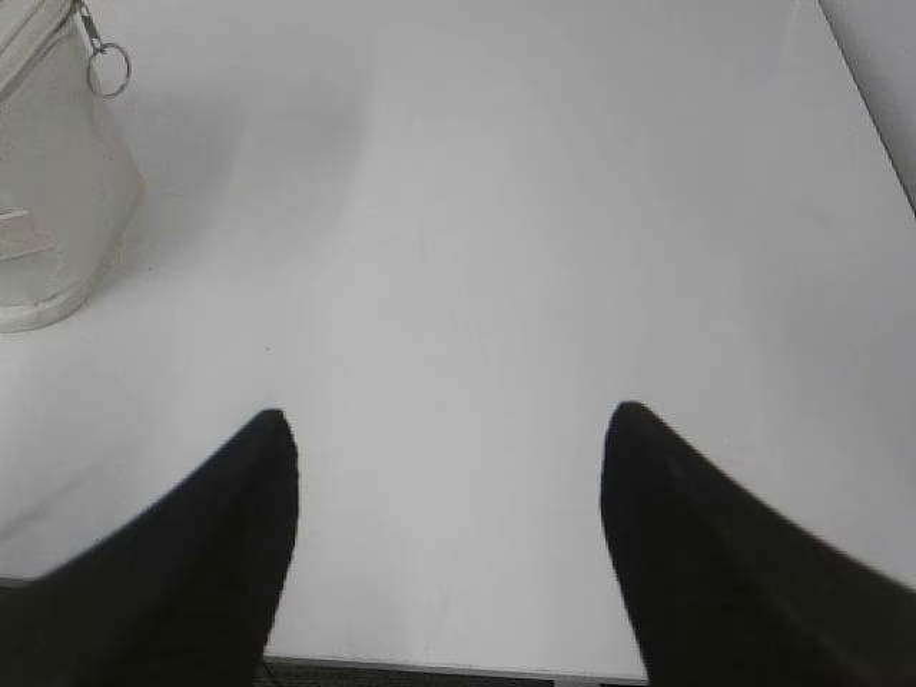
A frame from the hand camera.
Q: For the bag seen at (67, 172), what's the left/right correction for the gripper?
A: 19.9 cm left
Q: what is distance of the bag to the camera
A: Roughly 37.5 cm
